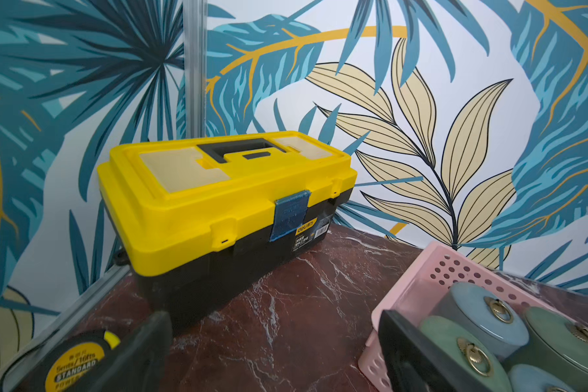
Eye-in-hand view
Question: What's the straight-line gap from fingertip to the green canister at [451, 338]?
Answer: Distance is 0.253 meters.

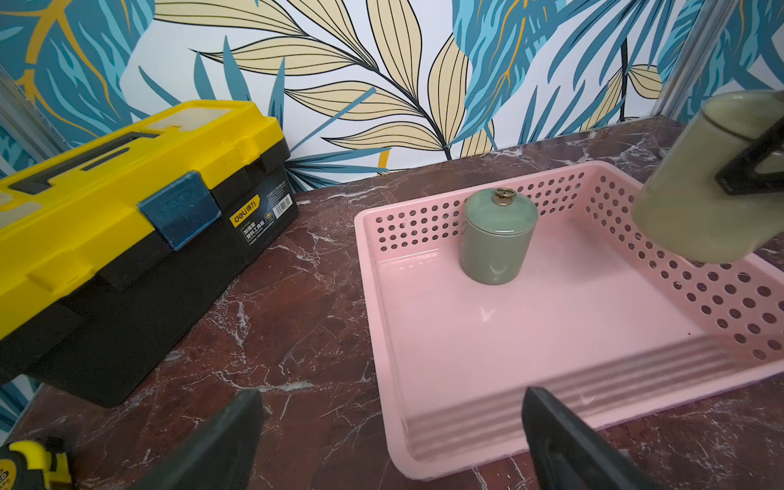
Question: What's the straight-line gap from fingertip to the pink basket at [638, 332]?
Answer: Distance is 0.322 meters.

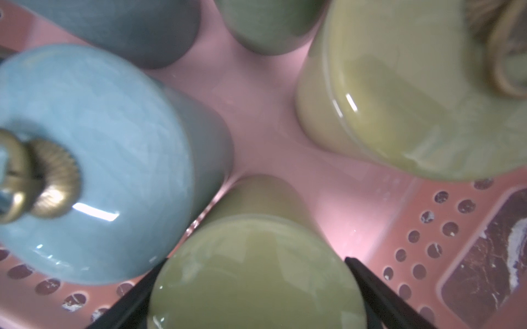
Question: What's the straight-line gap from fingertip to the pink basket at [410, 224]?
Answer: Distance is 0.114 meters.

